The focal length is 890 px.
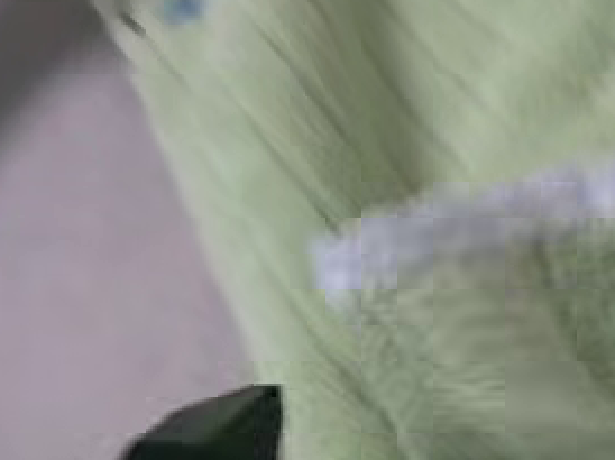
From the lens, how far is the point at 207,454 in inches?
3.11

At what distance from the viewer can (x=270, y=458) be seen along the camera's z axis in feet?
0.324

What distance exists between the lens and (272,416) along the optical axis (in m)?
0.101

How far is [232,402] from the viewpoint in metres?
0.097
